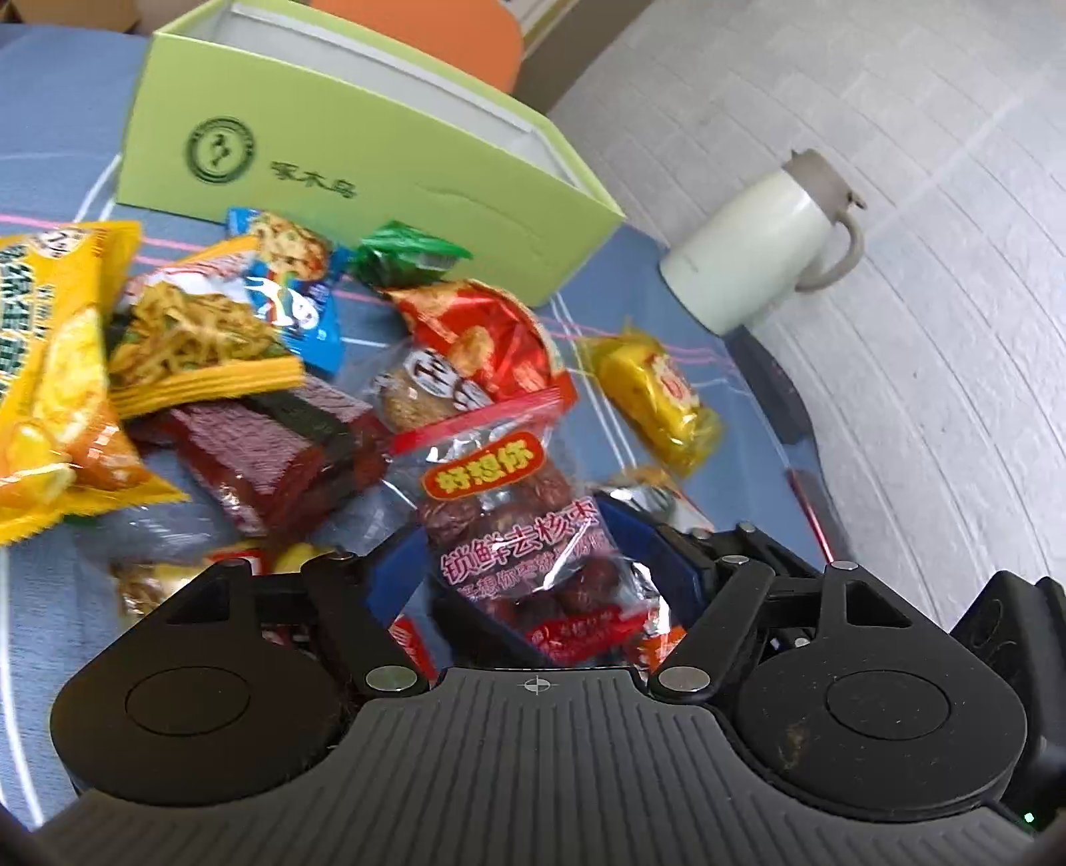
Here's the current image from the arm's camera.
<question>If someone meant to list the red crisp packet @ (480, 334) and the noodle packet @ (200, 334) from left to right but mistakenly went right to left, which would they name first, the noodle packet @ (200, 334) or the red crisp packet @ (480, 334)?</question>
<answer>the red crisp packet</answer>
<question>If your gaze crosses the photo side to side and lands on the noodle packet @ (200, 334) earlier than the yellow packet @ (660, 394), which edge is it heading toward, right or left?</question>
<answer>right</answer>
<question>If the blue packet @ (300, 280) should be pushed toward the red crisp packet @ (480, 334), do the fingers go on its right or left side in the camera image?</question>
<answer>left</answer>
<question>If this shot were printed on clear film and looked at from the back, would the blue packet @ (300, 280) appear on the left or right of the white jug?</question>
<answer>right</answer>
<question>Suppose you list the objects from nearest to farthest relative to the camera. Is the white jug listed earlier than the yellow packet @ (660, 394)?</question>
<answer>no</answer>
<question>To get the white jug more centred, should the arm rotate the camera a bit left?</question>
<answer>no</answer>
